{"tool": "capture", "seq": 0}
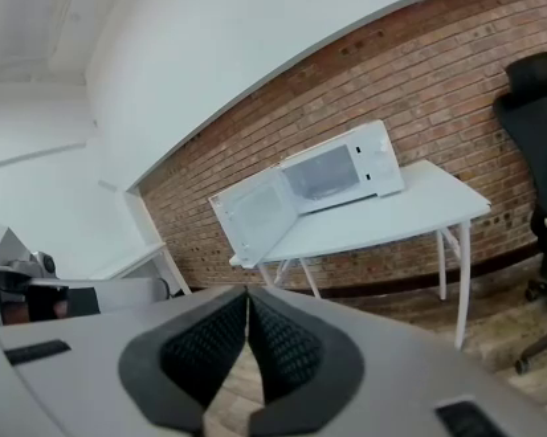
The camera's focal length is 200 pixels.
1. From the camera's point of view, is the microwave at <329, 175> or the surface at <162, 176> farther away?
surface at <162, 176>
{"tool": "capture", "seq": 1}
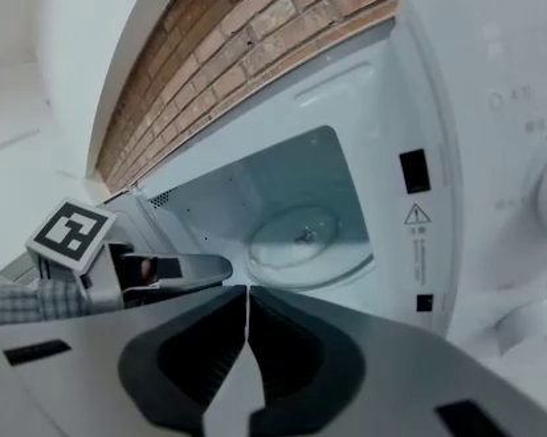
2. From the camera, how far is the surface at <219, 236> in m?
0.39
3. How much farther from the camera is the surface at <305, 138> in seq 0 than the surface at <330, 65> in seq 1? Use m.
0.98
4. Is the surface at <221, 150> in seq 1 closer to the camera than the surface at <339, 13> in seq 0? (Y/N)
Y
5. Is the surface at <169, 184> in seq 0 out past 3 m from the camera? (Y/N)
N
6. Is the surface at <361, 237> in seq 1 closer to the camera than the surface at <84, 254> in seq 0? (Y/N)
Y
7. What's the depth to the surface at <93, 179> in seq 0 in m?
1.72
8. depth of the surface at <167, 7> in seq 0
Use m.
0.80
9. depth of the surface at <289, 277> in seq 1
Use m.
0.30
